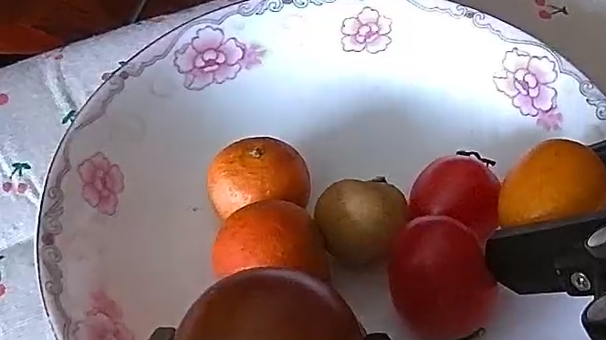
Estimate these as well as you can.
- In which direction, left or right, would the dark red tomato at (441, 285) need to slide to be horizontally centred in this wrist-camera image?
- Left
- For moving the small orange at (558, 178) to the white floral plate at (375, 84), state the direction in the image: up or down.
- Up
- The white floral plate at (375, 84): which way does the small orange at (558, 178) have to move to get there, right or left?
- Left
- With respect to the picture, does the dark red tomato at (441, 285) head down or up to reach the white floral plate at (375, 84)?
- Up
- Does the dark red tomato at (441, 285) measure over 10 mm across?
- Yes
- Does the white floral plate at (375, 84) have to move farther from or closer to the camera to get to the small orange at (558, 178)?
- Closer
